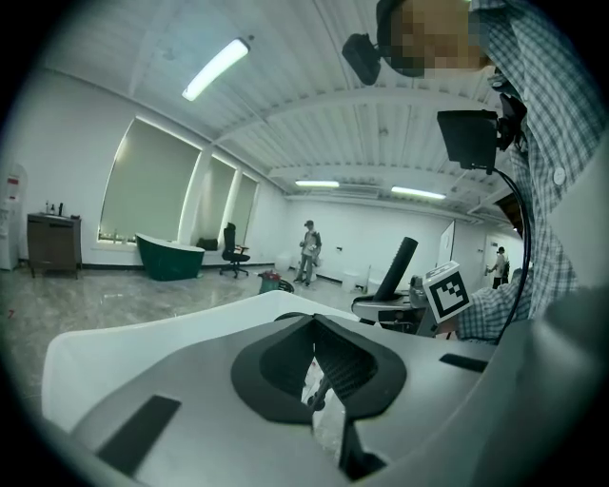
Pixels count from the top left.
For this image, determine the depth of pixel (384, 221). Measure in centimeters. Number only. 423.6
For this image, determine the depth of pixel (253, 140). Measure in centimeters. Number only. 273.2
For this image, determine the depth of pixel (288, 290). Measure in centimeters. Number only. 284.2
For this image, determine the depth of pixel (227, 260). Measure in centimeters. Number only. 318.6
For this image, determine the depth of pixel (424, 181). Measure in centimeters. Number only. 250.2
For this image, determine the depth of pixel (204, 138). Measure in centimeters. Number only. 245.3
